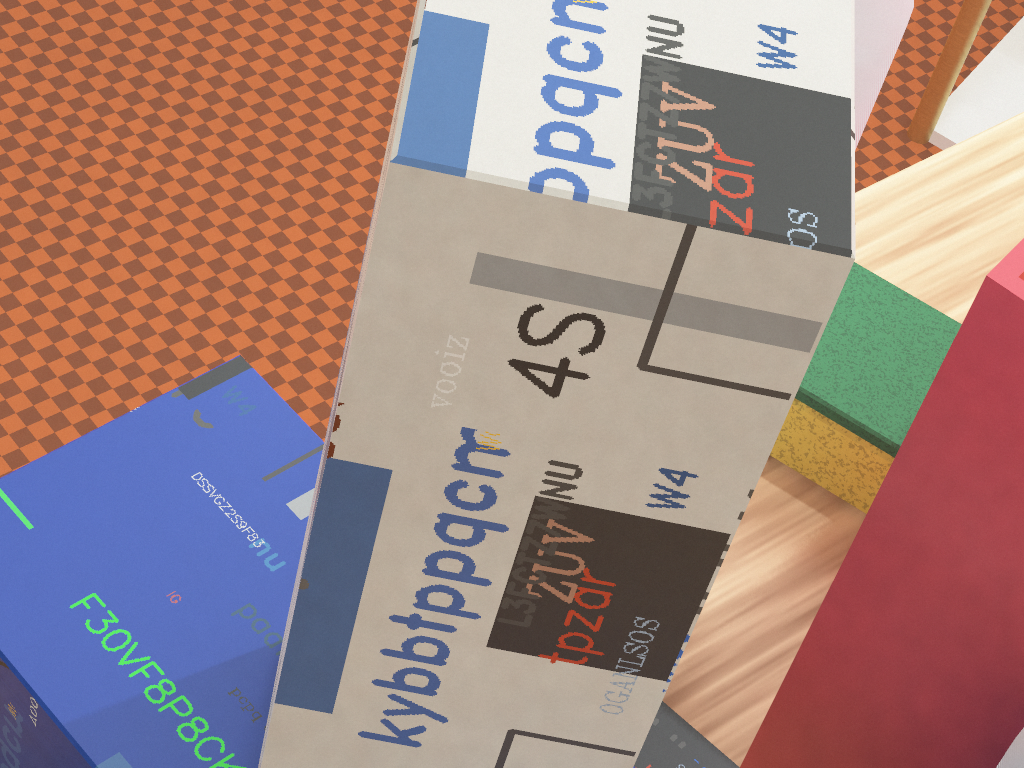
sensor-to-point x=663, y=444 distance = 0.36 metres
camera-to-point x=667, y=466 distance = 0.36 metres
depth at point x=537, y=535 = 0.38 metres
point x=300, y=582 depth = 0.39 metres
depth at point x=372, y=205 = 1.88 metres
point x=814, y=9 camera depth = 0.36 metres
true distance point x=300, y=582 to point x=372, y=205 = 1.49 metres
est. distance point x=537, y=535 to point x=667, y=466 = 0.03 metres
